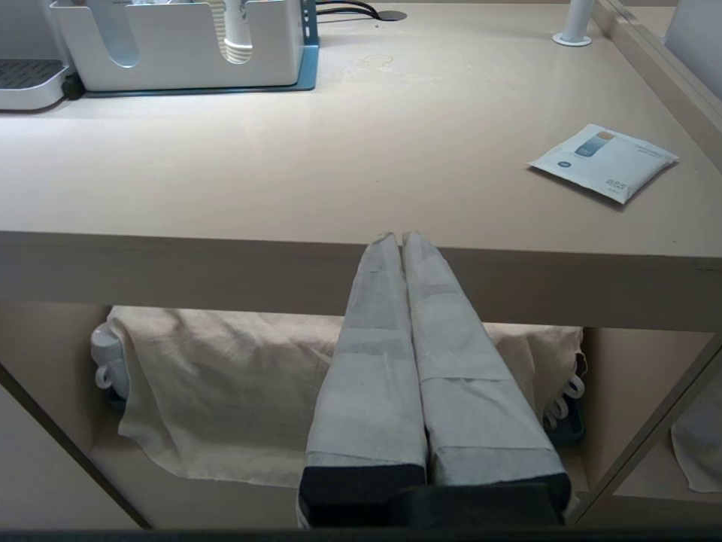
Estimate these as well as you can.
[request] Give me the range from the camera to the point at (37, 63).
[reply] 645 mm
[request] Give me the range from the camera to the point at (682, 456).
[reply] 779 mm
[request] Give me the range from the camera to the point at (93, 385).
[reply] 792 mm
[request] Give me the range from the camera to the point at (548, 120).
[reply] 566 mm
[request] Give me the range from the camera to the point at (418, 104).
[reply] 600 mm
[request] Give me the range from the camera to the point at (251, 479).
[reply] 777 mm
